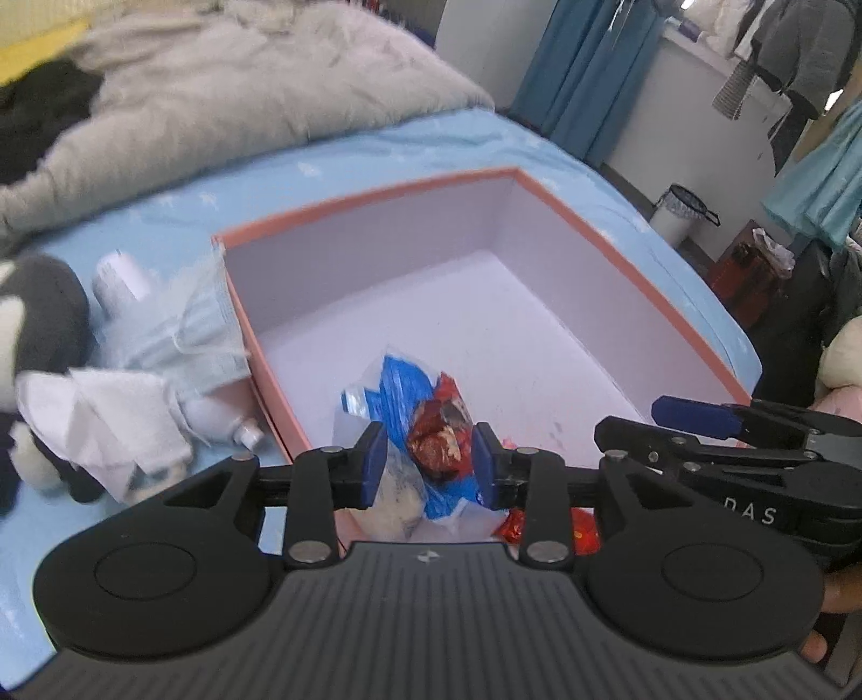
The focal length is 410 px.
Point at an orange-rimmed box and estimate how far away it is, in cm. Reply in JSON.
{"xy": [474, 273], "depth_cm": 43.6}
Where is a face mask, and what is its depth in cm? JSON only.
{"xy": [181, 334], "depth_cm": 22.4}
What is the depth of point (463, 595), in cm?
5.0
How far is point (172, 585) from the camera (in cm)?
4.4
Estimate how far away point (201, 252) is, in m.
0.365
